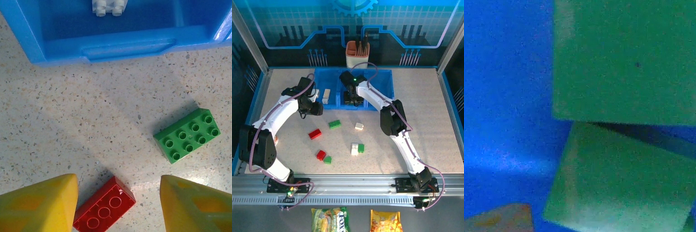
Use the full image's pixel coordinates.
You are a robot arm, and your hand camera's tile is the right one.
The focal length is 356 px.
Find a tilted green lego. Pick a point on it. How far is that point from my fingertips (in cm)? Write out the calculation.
Where the fingertips would meet: at (625, 220), depth ≈ 9.3 cm
Tilted green lego: at (628, 190), depth ≈ 9.1 cm
Ahead = object depth - fingertip depth = 9.1 - 9.3 = -0.2 cm
Right of the fingertips ≈ 0.1 cm
Down from the fingertips ≈ -0.8 cm
Total distance = sqrt(ahead^2 + right^2 + down^2) = sqrt((-0.2)^2 + 0.1^2 + (-0.8)^2) = 0.8 cm
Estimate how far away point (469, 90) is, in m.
0.108
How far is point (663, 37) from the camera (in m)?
0.072
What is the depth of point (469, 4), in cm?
10.3
